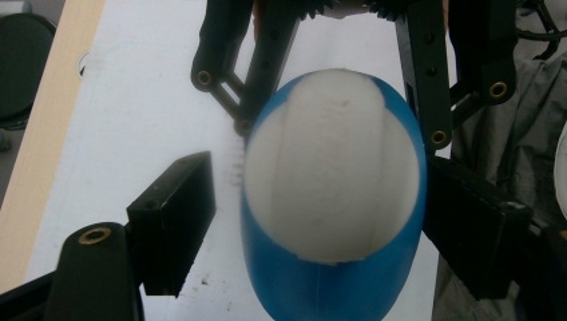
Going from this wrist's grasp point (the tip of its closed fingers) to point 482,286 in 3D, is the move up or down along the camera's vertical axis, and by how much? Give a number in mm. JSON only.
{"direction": "down", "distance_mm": 22}

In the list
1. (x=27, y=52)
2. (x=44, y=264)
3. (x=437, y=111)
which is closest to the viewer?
(x=437, y=111)

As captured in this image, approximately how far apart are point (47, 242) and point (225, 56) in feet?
1.423

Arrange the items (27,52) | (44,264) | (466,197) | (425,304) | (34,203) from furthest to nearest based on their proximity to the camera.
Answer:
(27,52)
(34,203)
(44,264)
(425,304)
(466,197)

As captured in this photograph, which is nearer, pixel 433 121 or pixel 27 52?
pixel 433 121

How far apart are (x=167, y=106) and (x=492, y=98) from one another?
0.378 meters

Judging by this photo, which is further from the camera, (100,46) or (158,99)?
(100,46)

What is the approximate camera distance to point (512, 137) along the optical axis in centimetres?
42.2

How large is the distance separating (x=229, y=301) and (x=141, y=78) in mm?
319

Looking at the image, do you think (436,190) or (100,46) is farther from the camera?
(100,46)

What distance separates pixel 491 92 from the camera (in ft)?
0.305

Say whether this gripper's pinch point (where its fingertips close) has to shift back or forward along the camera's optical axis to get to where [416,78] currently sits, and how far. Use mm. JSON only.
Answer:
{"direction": "back", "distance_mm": 19}

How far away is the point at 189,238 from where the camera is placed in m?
0.084

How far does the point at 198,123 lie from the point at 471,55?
1.102 feet

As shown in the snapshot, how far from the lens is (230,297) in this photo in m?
0.341

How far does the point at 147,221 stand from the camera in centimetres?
7.1

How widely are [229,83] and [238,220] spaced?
26.8 centimetres

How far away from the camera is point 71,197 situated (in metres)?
0.390

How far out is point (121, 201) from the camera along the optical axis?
379 millimetres

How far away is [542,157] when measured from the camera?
0.403 meters

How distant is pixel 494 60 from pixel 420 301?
30.3 centimetres

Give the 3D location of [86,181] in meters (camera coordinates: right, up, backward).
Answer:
(-0.268, -0.028, -0.391)

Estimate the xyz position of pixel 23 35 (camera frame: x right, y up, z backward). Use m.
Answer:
(-0.713, 0.343, -0.790)

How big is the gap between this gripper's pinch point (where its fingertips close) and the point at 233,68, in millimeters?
52

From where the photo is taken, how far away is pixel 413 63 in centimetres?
9.2

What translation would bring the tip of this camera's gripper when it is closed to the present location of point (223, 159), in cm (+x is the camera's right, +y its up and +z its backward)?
(-8.6, 0.9, -25.6)

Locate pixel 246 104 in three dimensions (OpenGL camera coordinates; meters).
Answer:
(-0.014, 0.020, -0.107)
